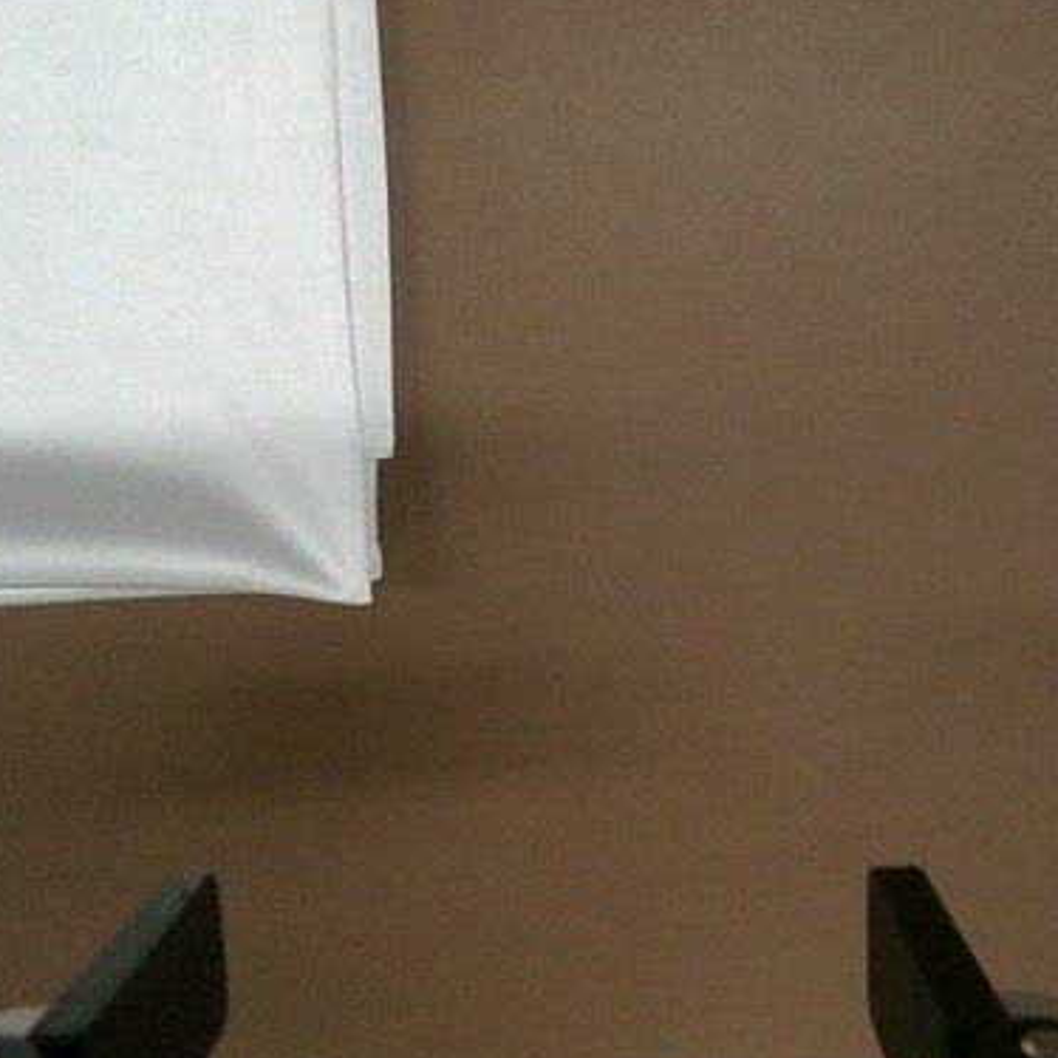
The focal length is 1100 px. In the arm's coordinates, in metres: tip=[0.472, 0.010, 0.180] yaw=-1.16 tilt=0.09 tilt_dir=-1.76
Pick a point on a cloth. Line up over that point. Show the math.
Cloth: pixel (52, 162)
Going straight down, the gripper lands at: (536, 577)
Gap right in the image ≈ -0.133 m
Gap up in the image ≈ 0.128 m
Image right, in the arm's axes = (cos(yaw), sin(yaw)) = (cos(-1.16), sin(-1.16)) = (0.399, -0.917)
Image up, in the arm's axes = (-sin(yaw), cos(yaw)) = (0.917, 0.399)
Move = gap right × image right + gap up × image up = -0.133 × (0.399, -0.917) + 0.128 × (0.917, 0.399) = (0.064, 0.173) m
Goal = tip + move = (0.472, 0.010) + (0.064, 0.173) = (0.536, 0.183) m
Distance to move = √(0.064² + 0.173²) = 0.184 m
Lined up already (within 0.02 m)? 0.184 ≥ 0.02, so no
